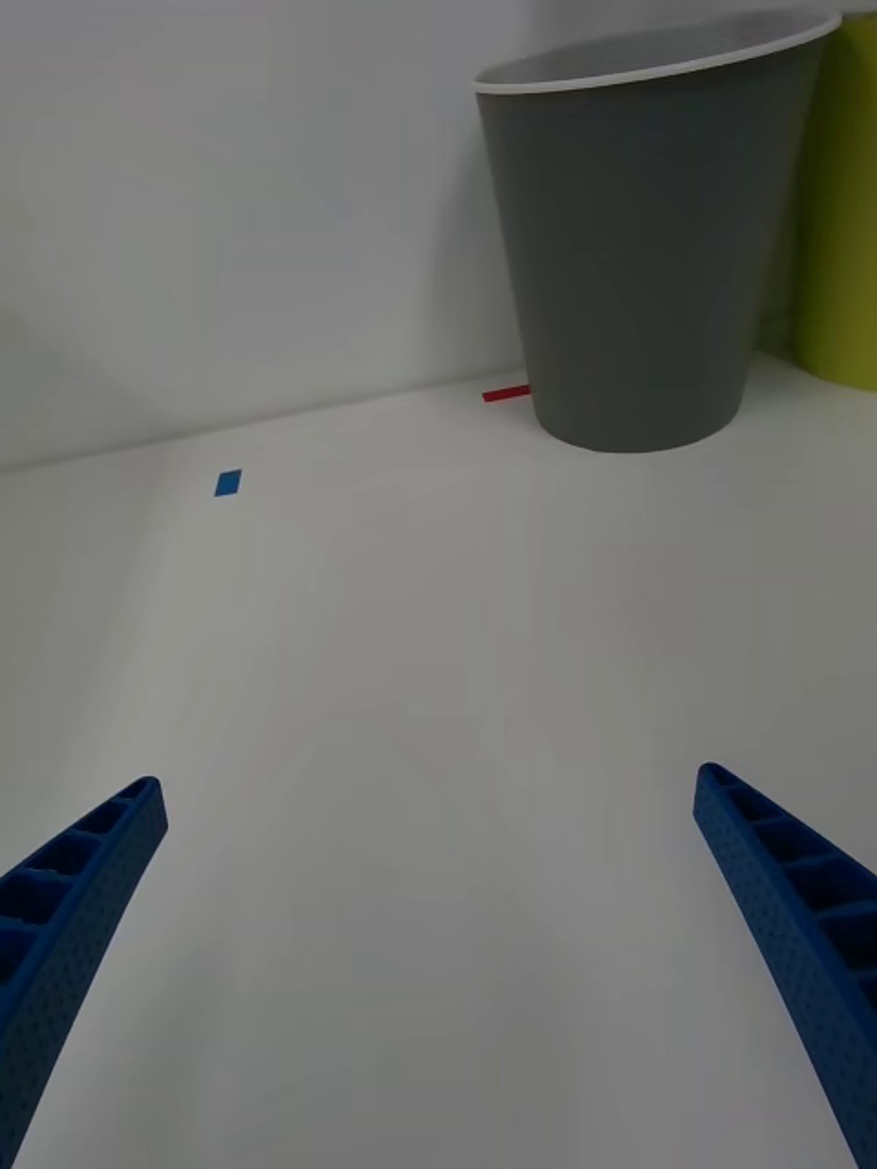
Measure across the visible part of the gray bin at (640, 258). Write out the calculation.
Physical size ≈ 27.2 cm
Edge pixels: (653, 31), (725, 426)
Size in the image = √((725 - 653)² + (426 - 31)²) = 402 px
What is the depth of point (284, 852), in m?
0.31
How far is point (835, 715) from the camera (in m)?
0.32
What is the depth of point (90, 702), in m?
0.40
